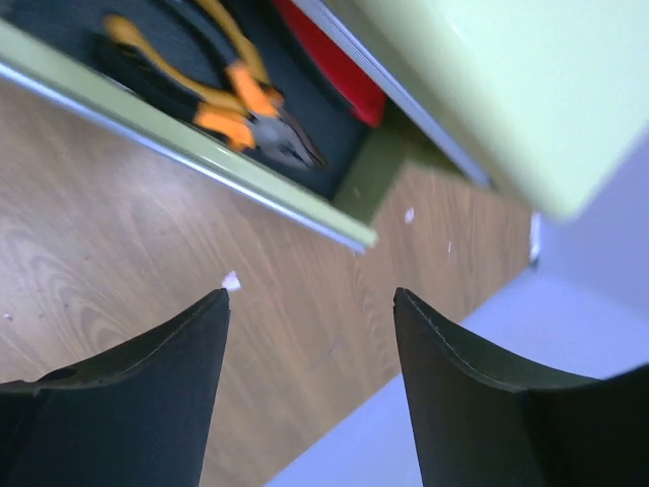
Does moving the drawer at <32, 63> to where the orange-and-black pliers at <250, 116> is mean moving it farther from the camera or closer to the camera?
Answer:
farther
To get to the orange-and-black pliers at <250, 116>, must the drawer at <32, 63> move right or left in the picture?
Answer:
right
